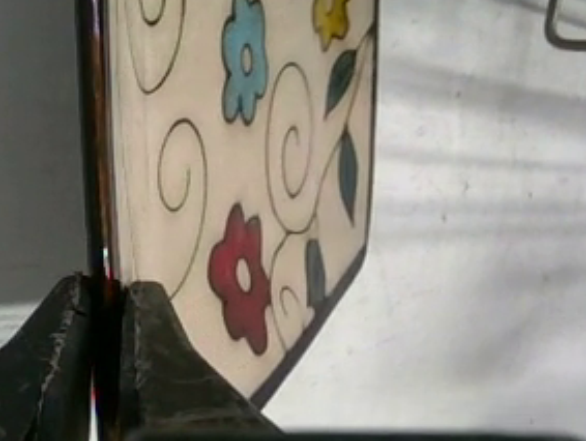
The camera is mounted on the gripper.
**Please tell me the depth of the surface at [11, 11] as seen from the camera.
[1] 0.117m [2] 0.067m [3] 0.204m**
3

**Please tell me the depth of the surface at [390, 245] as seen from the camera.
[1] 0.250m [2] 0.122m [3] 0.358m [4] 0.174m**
3

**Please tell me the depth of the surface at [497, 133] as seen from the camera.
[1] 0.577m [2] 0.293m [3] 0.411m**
3

